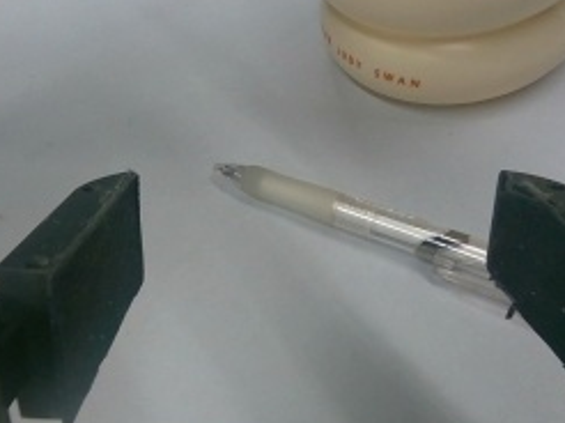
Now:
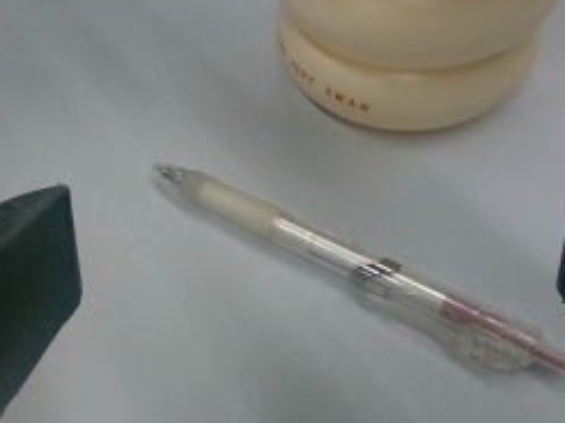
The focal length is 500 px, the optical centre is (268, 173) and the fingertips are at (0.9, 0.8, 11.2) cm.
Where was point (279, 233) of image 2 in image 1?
[340, 217]
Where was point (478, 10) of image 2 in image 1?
out of view
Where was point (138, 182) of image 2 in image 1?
[202, 183]
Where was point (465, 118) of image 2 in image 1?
[525, 82]
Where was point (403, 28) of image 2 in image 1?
out of view
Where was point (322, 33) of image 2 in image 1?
[362, 14]
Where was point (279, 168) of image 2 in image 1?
[335, 156]
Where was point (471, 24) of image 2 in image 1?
out of view
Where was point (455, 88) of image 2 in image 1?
[509, 50]
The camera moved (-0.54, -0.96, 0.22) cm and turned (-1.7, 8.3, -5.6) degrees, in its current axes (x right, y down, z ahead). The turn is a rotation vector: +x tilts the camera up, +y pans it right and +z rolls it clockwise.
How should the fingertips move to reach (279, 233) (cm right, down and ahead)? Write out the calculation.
Same point in image 1: (340, 217)
Lens distortion: small
With the camera's turn undone = (340, 217) rotated by (1.7, -8.3, 5.6) degrees = (263, 205)
Parallax in y = 205 - 233 = -28 px
Pixels from centre = 205 - 173 = 32 px
Depth = (focal length * move down - pixels from centre * move ahead) / parallax = (500 * (-0.96) - 32 * 0.22) / (-28) = (-480 - 7.04) / (-28) = -487.04 / (-28) = 17.4 cm
Right of the camera = (x - centre x) * depth / focal length = (279 - 268) * 17.4 / 500 = 0.4 cm
Down from the camera = (y - centre y) * depth / focal length = (233 - 173) * 17.4 / 500 = 2.1 cm
Offset = (right, down, depth) - fingertips = (0.4, 2.1, 17.4) - (0.9, 0.8, 11.2) = (-0.5, 1.3, 6.2) cm
Between the fingers? no
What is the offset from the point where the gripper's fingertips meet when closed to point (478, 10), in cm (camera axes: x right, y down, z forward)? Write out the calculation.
Same point in image 1: out of view, so can't triangulate
Estimated depth ~ 14.3 cm
Right of the camera = (x - centre x) * depth / focal length = (478 - 268) * 14.3 / 500 = 6.0 cm
Down from the camera = (y - centre y) * depth / focal length = (10 - 173) * 14.3 / 500 = -4.7 cm
Offset = (right, down, depth) - fingertips = (6.0, -4.7, 14.3) - (0.9, 0.8, 11.2) = (5.1, -5.5, 3.1) cm
Between the fingers? no
